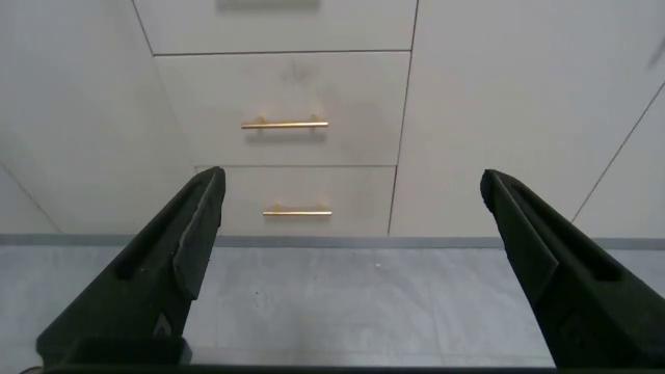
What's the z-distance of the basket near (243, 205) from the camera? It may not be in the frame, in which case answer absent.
absent
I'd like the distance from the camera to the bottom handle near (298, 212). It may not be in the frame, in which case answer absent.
30.5 in
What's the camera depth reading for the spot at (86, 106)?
23.5 in
